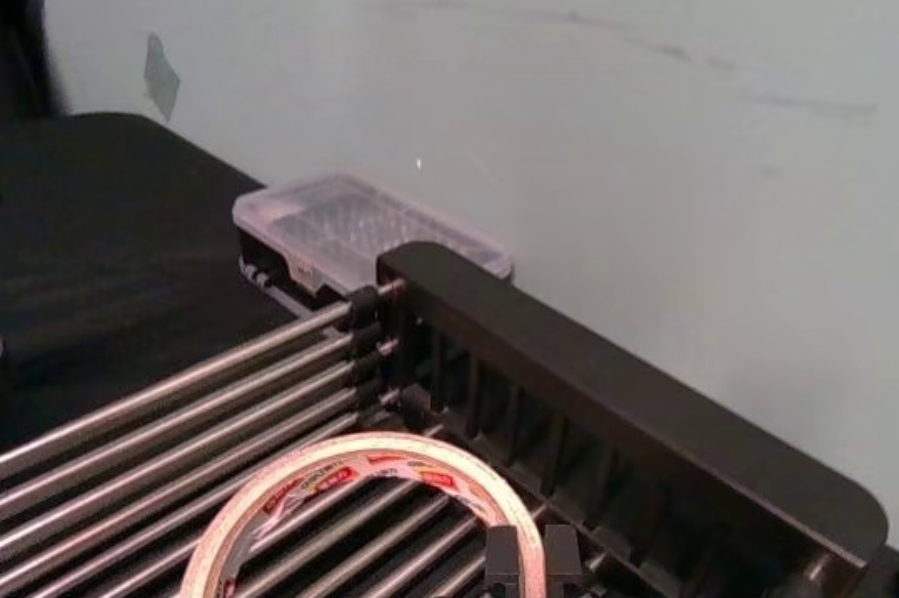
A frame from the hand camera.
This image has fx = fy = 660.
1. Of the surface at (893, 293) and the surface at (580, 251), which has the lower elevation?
the surface at (580, 251)
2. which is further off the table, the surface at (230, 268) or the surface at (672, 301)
the surface at (672, 301)
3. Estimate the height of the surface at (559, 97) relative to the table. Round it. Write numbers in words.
five inches
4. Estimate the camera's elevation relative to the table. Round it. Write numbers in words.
nine inches
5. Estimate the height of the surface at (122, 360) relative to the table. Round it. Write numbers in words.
zero inches
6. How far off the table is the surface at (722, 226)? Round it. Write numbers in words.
four inches
